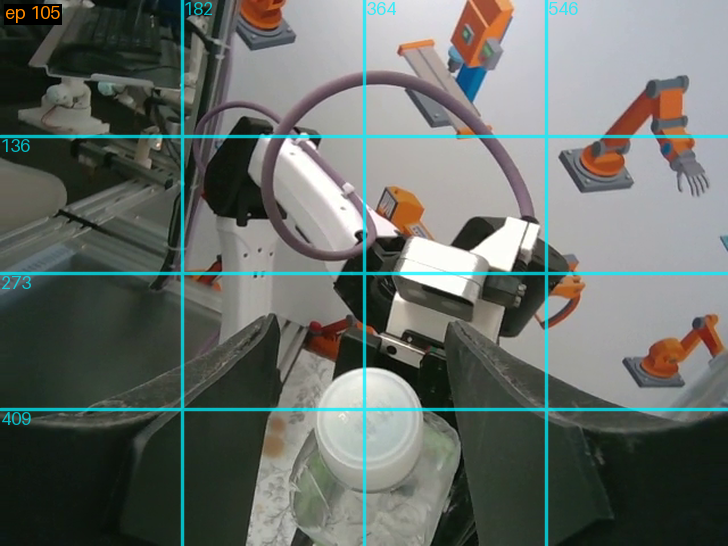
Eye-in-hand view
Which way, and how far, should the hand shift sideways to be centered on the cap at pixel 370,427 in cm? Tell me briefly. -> 0.3 centimetres right or so.
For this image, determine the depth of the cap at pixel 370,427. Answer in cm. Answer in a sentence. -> I'd say 12.8 centimetres.
